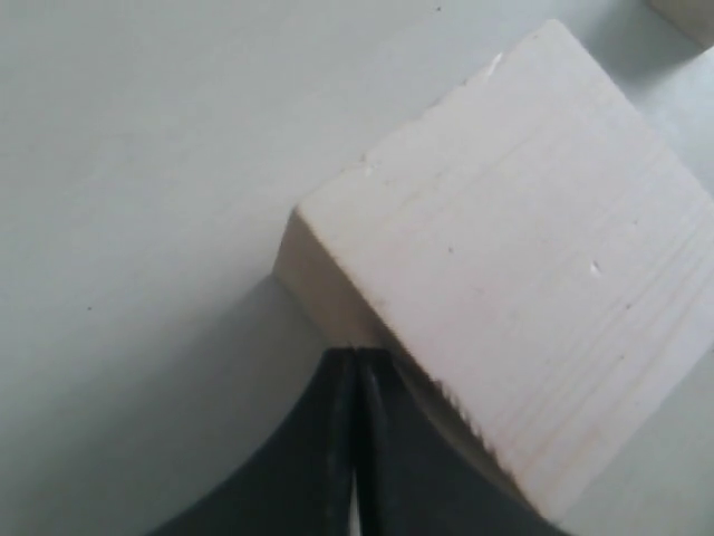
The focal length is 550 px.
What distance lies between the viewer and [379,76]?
208 millimetres

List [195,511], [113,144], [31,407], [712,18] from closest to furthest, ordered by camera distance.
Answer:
1. [195,511]
2. [31,407]
3. [113,144]
4. [712,18]

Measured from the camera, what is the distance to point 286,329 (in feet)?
0.59

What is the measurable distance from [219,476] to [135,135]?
112 mm

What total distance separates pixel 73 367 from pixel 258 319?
55 mm

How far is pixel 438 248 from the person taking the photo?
0.11 metres

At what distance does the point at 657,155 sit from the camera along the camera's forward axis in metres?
0.13

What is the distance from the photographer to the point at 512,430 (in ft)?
0.34

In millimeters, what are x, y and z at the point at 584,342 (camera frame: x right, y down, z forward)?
(46, 20, 111)

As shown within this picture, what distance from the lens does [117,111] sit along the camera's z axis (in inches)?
7.26

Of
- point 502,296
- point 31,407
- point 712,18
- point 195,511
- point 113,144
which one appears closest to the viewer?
point 195,511

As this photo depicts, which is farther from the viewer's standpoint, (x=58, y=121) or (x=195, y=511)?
(x=58, y=121)

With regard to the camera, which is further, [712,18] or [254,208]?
[712,18]

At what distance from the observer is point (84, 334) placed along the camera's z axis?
16.7cm

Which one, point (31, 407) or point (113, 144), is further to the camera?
point (113, 144)

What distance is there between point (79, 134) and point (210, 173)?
43 millimetres

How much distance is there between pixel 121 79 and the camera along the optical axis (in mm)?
187

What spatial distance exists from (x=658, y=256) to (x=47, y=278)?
167 millimetres

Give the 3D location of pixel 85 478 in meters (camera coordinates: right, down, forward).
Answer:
(-0.077, 0.067, 0.159)

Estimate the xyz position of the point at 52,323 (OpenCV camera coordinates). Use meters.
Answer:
(-0.091, 0.024, 0.166)

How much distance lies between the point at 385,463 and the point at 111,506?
0.12 meters

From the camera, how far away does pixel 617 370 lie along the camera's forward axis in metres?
0.11

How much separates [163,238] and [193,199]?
16 millimetres
